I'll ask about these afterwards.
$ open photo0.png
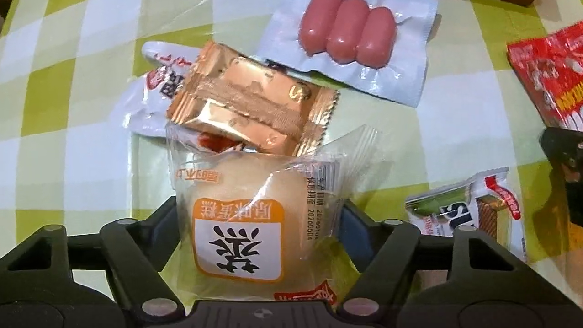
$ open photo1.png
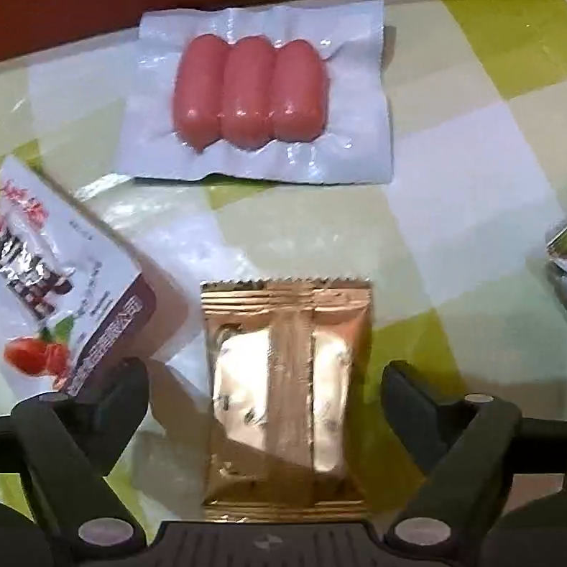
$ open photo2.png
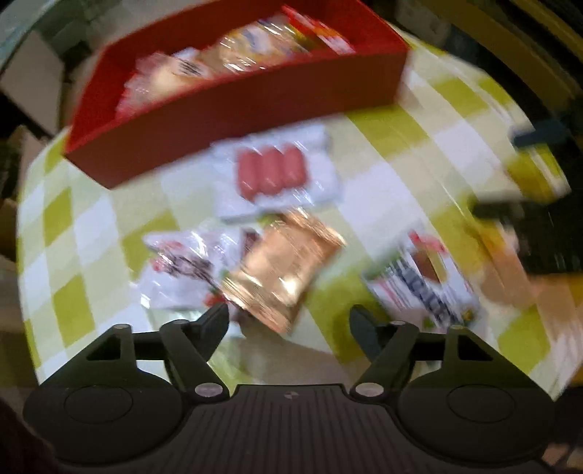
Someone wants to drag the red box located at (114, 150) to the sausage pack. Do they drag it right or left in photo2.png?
right

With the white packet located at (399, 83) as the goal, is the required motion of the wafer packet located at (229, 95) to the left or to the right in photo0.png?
right

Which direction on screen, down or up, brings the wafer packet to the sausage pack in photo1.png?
up

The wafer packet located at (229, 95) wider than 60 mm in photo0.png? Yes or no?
no

